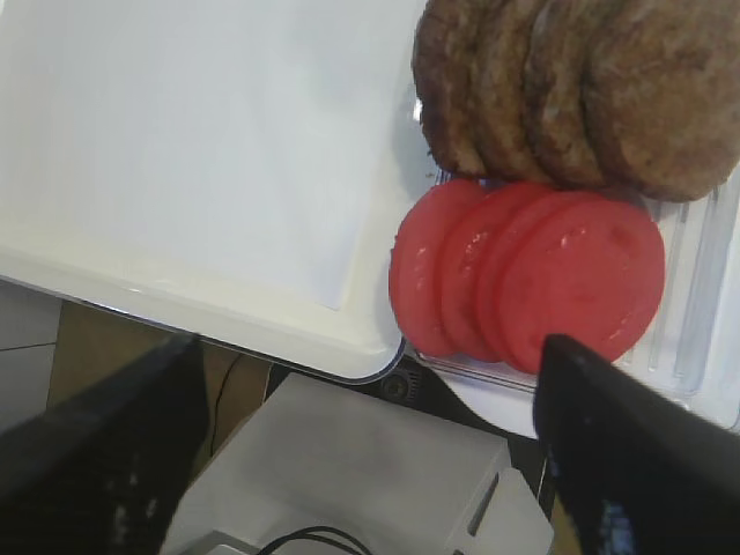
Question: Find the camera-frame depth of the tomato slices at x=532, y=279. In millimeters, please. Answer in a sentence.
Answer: The tomato slices at x=532, y=279 has a depth from the camera of 234mm.

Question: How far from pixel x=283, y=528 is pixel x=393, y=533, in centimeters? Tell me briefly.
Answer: The 3D distance between pixel x=393, y=533 and pixel x=283, y=528 comes to 14.2cm.

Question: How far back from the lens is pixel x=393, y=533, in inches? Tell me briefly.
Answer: Along the camera's viewing axis, pixel x=393, y=533 is 29.1in out.

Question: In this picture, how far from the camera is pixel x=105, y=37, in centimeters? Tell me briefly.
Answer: Pixel x=105, y=37 sits 36.3cm from the camera.

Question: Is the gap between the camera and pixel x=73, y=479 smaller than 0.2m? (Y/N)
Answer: Y

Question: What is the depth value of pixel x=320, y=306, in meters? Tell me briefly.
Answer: The z-distance from the camera to pixel x=320, y=306 is 0.316m.

